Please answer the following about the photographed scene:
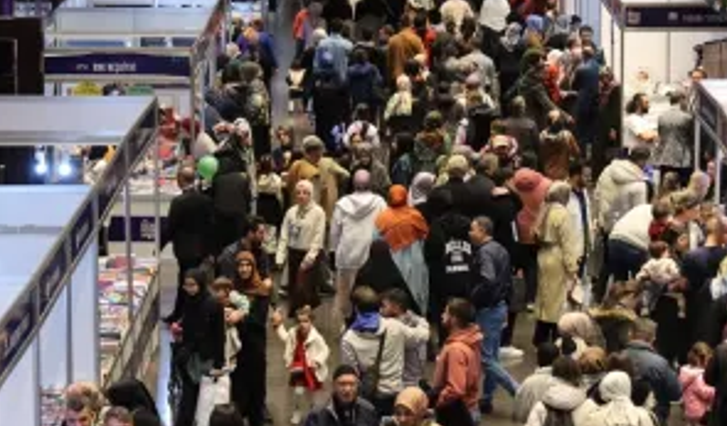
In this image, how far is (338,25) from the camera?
27465 mm

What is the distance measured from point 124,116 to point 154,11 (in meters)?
7.69

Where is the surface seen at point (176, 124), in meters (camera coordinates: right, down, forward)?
(-1.52, -0.72, 22.59)

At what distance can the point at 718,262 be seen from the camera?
54.8 ft

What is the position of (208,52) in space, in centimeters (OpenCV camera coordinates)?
(-141, -145, 2519)

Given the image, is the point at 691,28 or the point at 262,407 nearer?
the point at 262,407

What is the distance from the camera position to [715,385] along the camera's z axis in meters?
14.4

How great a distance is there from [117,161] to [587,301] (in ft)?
17.3

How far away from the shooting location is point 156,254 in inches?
745

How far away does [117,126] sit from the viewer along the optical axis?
57.9 feet

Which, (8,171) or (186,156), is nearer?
(8,171)

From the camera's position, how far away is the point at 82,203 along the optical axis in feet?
47.7

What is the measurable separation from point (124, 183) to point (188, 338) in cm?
149

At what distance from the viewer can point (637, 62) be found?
26.1 metres

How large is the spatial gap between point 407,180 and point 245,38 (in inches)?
342

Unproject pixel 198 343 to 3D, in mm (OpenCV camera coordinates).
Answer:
(-937, 741, 15759)

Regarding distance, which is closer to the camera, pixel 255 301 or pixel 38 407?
pixel 38 407

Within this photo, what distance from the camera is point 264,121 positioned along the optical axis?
25374mm

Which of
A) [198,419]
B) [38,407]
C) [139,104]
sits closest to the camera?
[38,407]

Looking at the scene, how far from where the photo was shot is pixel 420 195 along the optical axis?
18918mm

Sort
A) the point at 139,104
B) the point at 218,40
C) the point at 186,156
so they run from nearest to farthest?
1. the point at 139,104
2. the point at 186,156
3. the point at 218,40

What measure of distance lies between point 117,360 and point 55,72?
665 centimetres

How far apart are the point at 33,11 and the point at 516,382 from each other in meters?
19.9
